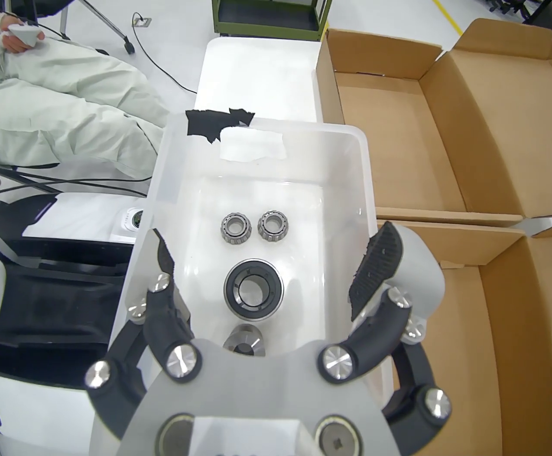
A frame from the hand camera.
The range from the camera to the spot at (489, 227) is 21.3 centimetres.
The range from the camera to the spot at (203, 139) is 21.7 centimetres.
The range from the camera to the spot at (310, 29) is 118.4 centimetres.
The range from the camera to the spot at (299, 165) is 25.9 centimetres.
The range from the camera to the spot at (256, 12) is 119.8 centimetres.
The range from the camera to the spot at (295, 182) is 28.9 centimetres.
